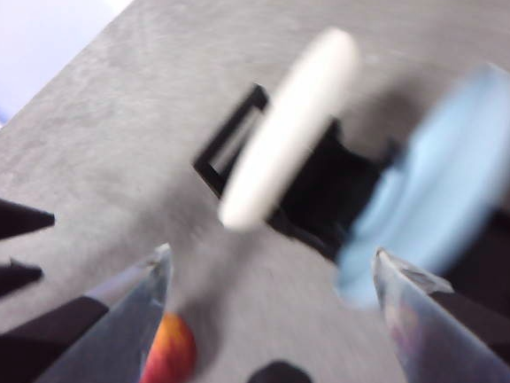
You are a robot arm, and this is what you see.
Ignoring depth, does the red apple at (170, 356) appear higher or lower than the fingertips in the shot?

Lower

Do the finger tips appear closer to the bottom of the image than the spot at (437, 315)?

No

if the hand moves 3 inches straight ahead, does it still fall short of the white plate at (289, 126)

Yes

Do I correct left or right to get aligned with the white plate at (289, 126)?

Right

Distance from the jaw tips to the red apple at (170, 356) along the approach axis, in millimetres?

146 millimetres

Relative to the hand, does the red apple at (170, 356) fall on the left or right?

Left

